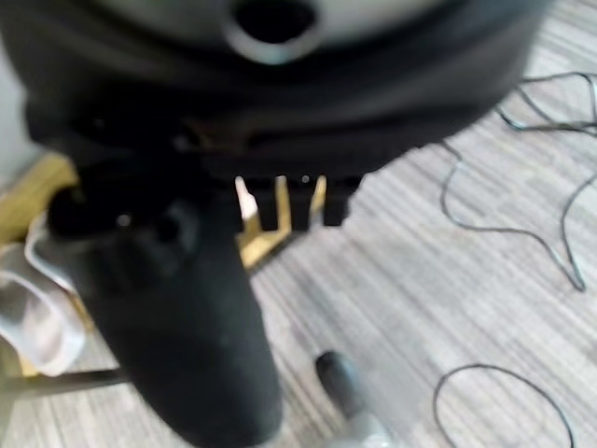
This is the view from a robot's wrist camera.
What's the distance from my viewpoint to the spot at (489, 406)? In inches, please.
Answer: 18.1
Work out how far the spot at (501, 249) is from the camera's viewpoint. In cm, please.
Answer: 52.5
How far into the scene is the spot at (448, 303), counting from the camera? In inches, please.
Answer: 20.5
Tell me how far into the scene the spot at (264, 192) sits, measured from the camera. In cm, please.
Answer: 9.6
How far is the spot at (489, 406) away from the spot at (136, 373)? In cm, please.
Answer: 58.0
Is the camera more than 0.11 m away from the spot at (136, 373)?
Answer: No.
